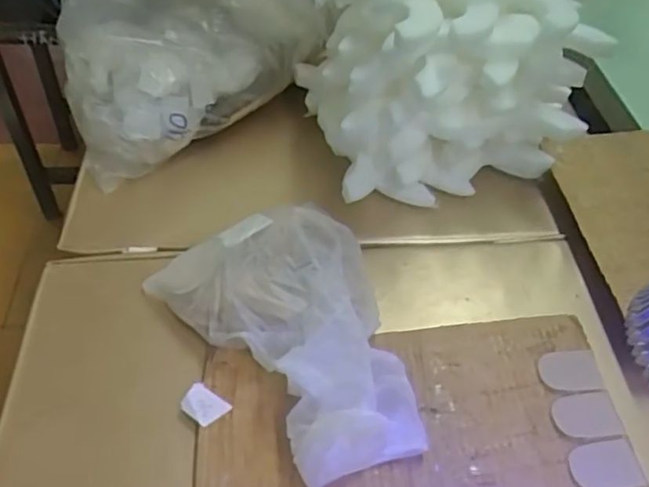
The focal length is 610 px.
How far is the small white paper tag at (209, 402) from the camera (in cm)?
40.0
